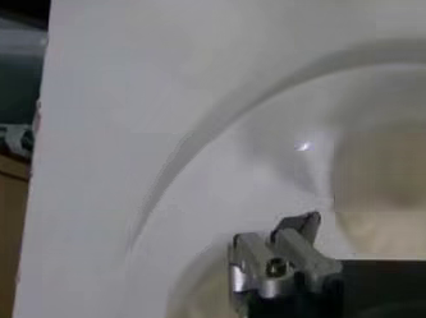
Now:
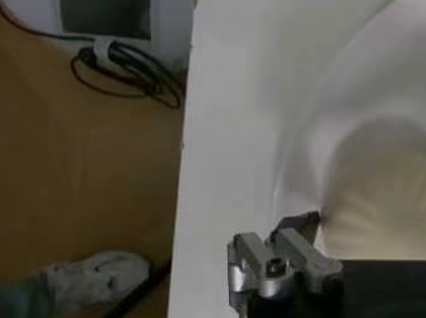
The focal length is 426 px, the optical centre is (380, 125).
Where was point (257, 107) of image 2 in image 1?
[103, 234]
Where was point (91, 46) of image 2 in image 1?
[3, 136]
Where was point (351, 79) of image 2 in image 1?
[190, 205]
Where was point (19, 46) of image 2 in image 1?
out of view
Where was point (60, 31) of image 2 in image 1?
out of view
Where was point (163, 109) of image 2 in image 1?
hidden
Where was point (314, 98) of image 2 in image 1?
[149, 229]
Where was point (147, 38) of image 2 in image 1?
hidden
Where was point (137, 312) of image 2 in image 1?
out of view
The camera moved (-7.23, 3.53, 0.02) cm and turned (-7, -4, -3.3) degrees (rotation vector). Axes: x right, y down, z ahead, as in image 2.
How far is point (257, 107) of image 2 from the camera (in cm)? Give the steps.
In image 1: (103, 234)
Lens distortion: small
Without the rotation = (103, 234) rotated by (7, 4, 3.3) degrees = (145, 163)
Parallax in x = 145 - 257 = -112 px
Pixels from centre = 145 - 380 = -235 px
Depth = (focal length × move right - pixels from centre × move ahead) / parallax = (426 × (-7.23) - (-235) × 0.02) / (-112) = (-3079.98 - (-4.7)) / (-112) = -3075.28 / (-112) = 27.5 cm
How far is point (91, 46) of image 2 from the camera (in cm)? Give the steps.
In image 1: (3, 136)
Lens distortion: too large to triangulate
Depth by eye ≈ 77.5 cm
